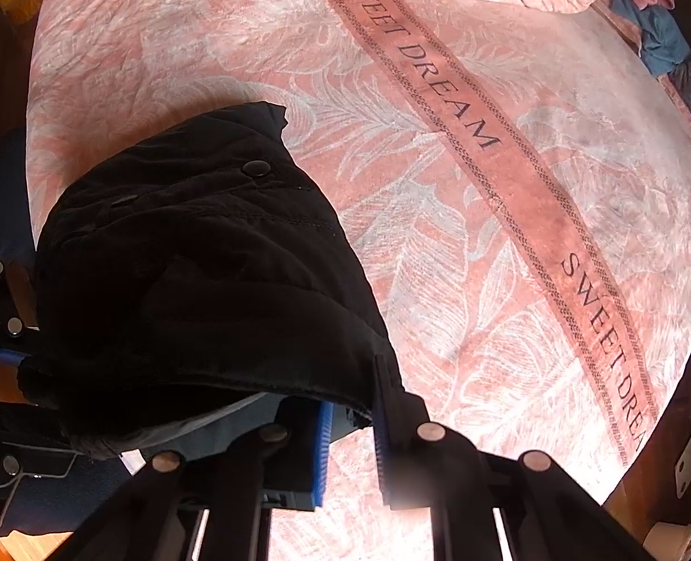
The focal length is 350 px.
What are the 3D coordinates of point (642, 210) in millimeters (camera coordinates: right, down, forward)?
(534, -129, 442)

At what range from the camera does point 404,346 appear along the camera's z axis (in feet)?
1.054

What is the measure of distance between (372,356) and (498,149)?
401 millimetres

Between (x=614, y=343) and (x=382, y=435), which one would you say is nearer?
(x=382, y=435)

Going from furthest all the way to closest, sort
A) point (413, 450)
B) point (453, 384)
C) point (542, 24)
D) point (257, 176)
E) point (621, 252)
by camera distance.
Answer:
point (542, 24) > point (621, 252) > point (453, 384) > point (257, 176) > point (413, 450)

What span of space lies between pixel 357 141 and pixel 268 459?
1.174 feet

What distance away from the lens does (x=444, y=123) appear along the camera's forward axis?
0.394 m

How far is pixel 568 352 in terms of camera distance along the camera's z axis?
353 mm

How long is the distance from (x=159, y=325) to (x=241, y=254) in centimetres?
3.7

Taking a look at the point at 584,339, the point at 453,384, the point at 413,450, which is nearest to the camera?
the point at 413,450

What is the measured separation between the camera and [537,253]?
37.3 centimetres

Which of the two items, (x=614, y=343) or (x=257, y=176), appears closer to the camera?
(x=257, y=176)

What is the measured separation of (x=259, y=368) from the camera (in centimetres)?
8.7

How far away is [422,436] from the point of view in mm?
72

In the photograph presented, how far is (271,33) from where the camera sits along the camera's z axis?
1.294 feet

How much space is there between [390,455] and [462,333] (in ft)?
0.937

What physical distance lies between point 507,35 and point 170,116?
604 mm

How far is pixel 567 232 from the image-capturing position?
1.278 feet

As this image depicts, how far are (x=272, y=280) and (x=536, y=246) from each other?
14.54 inches

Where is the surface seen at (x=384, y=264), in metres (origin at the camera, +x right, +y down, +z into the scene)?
(0.038, -0.016, 0.337)

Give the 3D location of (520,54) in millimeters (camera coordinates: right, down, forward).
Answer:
(319, -417, 477)

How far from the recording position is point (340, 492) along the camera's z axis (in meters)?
0.283

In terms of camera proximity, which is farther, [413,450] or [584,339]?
[584,339]
